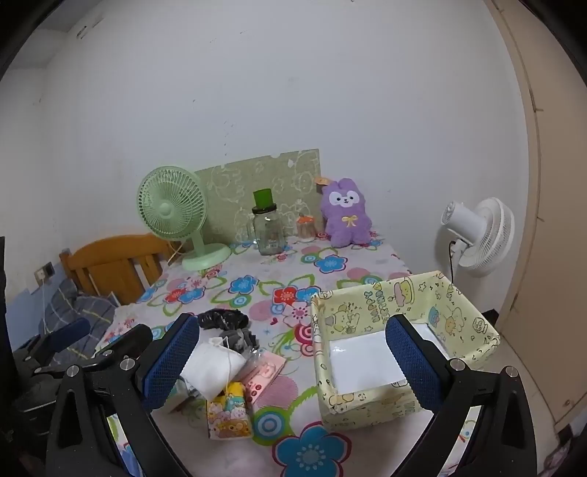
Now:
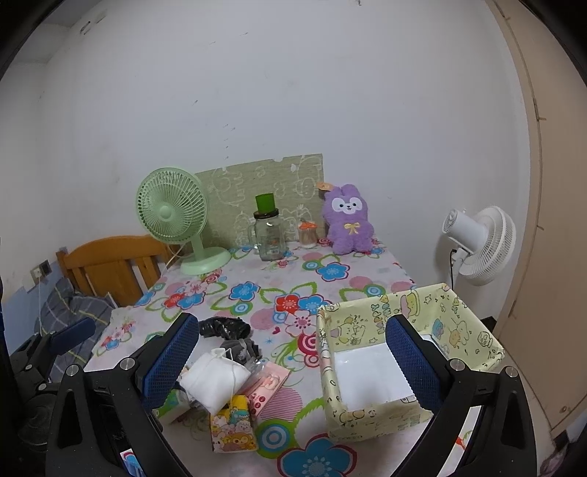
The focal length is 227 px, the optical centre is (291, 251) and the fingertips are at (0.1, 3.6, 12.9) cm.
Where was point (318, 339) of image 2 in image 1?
[312, 327]
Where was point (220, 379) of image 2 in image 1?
[217, 366]
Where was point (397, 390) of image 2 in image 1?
[389, 376]
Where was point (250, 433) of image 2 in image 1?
[245, 419]
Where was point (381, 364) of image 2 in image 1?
[376, 353]
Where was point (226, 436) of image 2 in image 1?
[221, 422]
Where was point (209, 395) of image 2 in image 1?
[206, 382]
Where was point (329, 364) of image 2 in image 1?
[321, 349]
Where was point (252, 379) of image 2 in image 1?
[249, 367]
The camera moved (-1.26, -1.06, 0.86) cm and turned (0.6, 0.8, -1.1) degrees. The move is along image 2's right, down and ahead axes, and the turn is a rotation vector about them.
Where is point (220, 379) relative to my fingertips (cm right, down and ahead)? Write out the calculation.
Same point in image 1: (217, 366)
Lens distortion: too large to triangulate
Depth by eye ≈ 21.9 cm
Right of the camera ≈ -8.0 cm
Down from the camera ≈ 14.5 cm
Offset = (right, down, depth) - fingertips = (-8.0, 14.5, 21.9) - (0.1, 3.6, 12.9) = (-8.1, 10.9, 9.0) cm
Would the fingertips close on that exact spot? no
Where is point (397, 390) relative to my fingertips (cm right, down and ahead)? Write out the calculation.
Same point in image 1: (389, 376)
Lens distortion: too large to triangulate
Depth by eye ≈ 22.7 cm
Right of the camera ≈ 13.6 cm
Down from the camera ≈ 17.9 cm
Offset = (right, down, depth) - fingertips = (13.6, 17.9, 22.7) - (0.1, 3.6, 12.9) = (13.5, 14.3, 9.8) cm
Would the fingertips close on that exact spot? no
